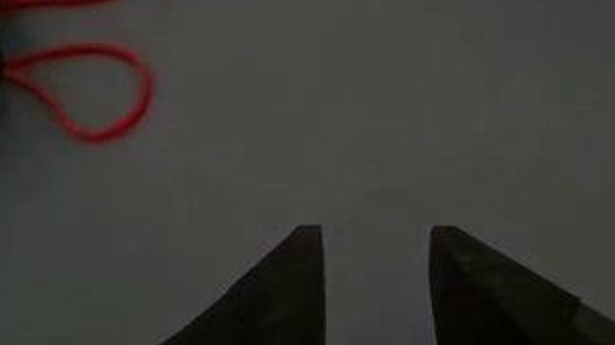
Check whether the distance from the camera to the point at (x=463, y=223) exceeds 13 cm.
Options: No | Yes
Yes
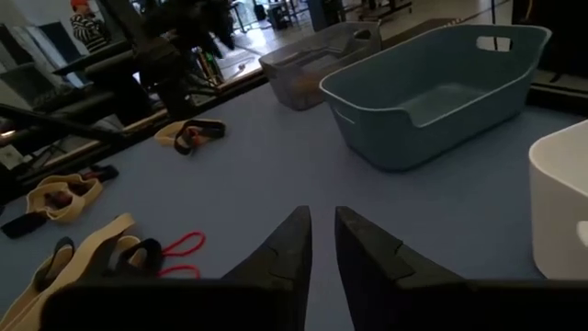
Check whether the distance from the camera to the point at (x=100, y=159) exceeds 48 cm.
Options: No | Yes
Yes
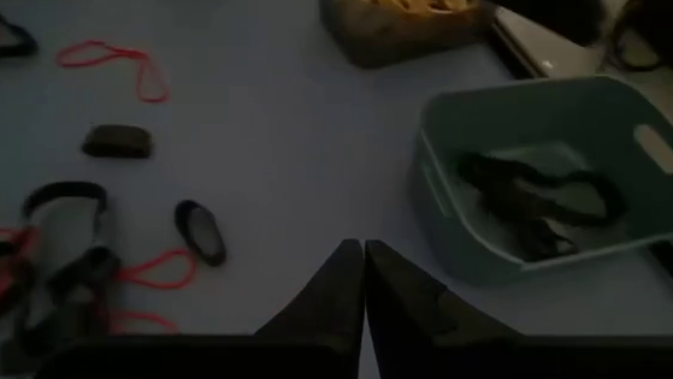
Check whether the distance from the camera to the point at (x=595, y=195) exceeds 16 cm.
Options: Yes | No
Yes
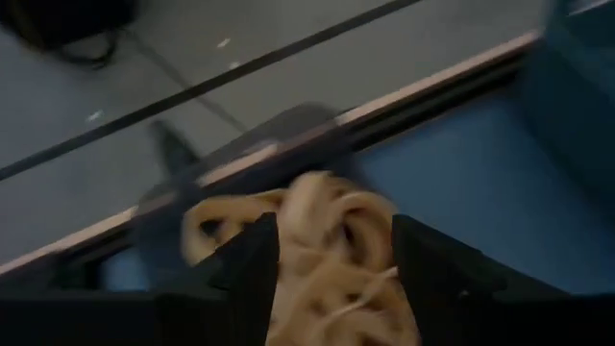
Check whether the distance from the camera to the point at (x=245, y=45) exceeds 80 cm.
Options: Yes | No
Yes
